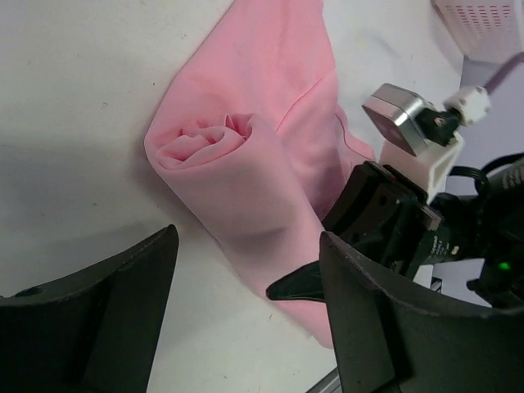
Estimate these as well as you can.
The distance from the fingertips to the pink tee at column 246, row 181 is 1.2 inches.
